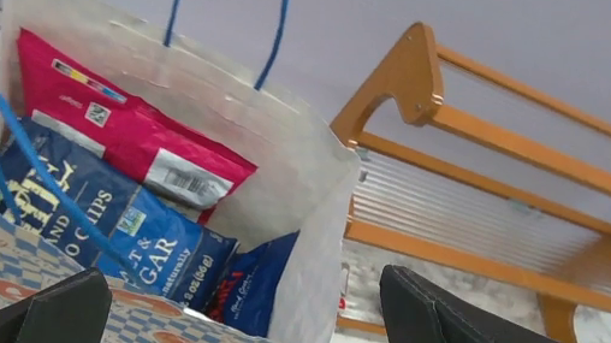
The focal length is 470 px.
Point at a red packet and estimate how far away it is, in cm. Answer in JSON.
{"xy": [183, 165], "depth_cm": 37.6}
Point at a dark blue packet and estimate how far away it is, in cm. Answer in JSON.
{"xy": [242, 303], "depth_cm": 39.6}
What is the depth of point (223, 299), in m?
0.413
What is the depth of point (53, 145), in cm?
36.4
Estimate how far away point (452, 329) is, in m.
0.097
